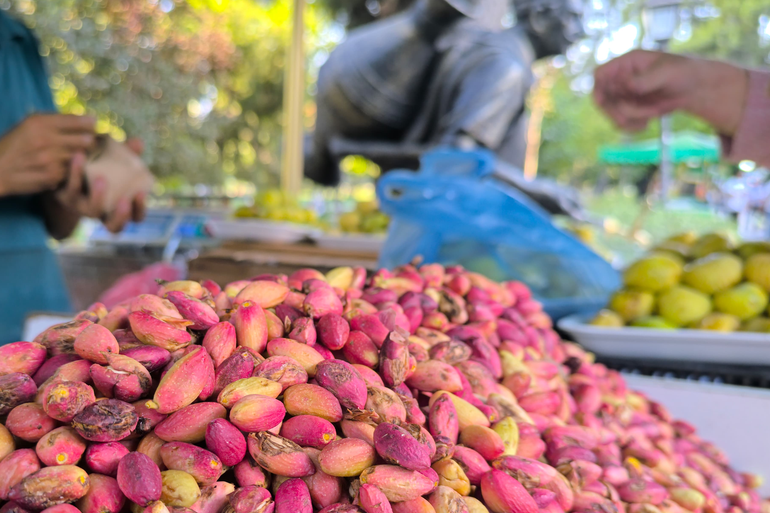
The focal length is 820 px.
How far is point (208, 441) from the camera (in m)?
0.69
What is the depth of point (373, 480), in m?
0.69
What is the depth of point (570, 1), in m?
2.53
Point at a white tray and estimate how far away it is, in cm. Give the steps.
Position in the image: (260, 229)
Edges: (207, 227), (317, 232)
Apparent size = √((317 − 207)² + (232 − 227)²) = 110 px
Real size ≈ 24.0 cm
Depth = focal length × real size / apparent size = 820 × 24.0 / 110 = 178.9 cm
